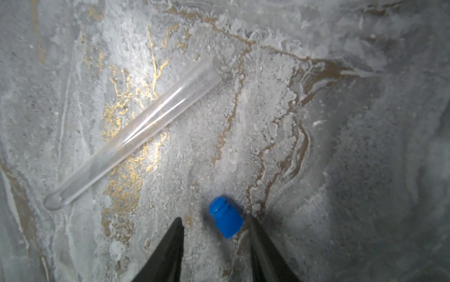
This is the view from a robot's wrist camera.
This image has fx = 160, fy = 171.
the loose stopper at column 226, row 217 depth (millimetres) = 100
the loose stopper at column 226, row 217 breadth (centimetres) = 1.6
